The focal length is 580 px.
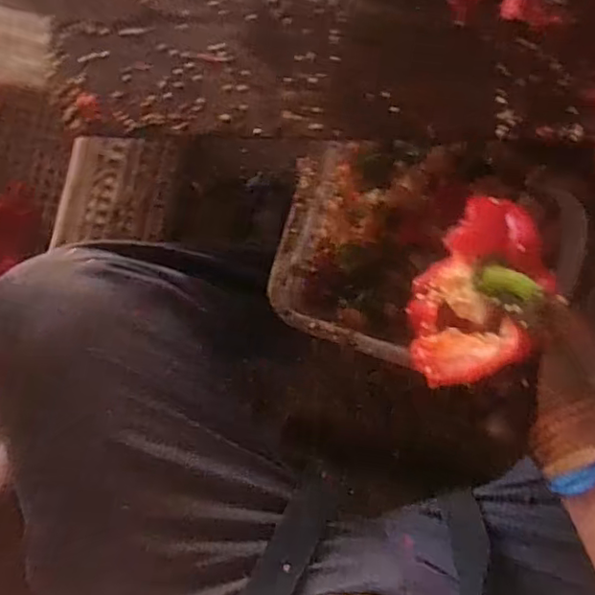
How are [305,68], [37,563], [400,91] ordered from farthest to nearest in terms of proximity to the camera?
1. [400,91]
2. [305,68]
3. [37,563]

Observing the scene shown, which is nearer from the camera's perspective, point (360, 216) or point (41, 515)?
point (41, 515)

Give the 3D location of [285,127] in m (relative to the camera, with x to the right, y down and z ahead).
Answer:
(-0.011, -0.161, 0.544)

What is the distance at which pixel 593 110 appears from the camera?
1.729 ft

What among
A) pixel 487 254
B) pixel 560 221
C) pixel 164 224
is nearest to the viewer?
pixel 487 254

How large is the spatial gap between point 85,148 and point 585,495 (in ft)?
1.855

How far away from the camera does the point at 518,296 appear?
0.371 meters

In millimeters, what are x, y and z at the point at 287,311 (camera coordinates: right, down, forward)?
(-9, 14, 628)

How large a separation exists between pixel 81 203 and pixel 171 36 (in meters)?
0.214

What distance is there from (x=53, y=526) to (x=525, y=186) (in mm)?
563

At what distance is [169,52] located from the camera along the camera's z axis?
0.550 metres

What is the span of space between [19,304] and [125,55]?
258 millimetres

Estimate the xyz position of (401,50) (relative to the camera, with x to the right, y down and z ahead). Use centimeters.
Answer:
(12.6, -29.9, 67.6)

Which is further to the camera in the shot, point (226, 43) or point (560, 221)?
point (560, 221)

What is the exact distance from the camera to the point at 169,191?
89.4cm

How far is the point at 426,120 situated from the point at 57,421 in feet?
1.700

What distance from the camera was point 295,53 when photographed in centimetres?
53.0

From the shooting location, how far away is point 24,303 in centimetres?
46.2

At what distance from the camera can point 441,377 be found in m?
0.406

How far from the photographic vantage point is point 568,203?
62.3cm

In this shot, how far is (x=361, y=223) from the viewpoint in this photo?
69.5cm

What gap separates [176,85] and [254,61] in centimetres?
7.7

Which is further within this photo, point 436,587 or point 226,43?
point 226,43
